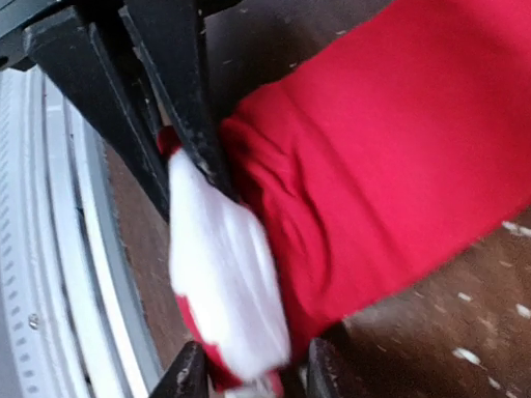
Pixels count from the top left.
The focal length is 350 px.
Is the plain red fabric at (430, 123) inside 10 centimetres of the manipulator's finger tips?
Yes.
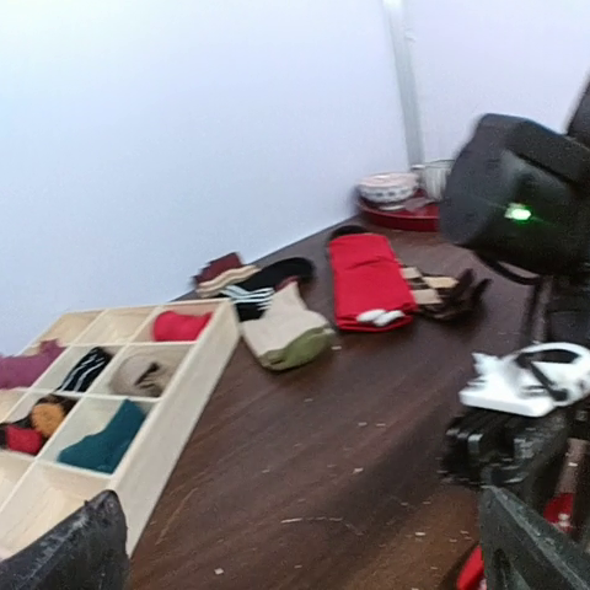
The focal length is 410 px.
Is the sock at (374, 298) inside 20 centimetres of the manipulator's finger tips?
No.
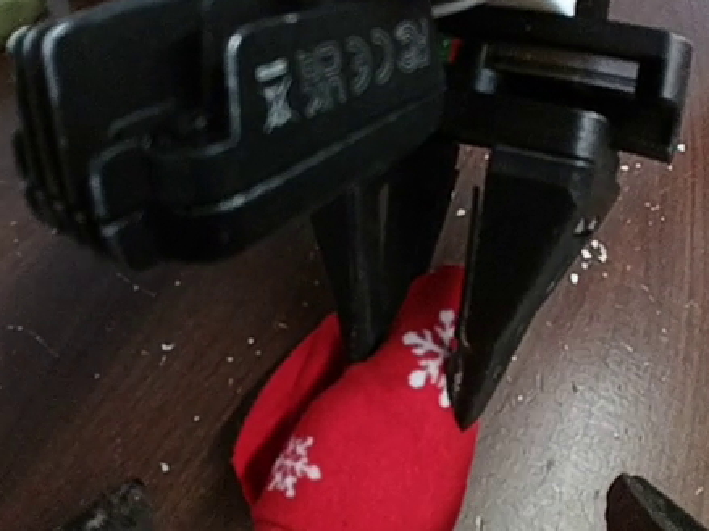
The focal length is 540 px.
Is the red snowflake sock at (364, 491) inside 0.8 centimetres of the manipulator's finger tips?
No.
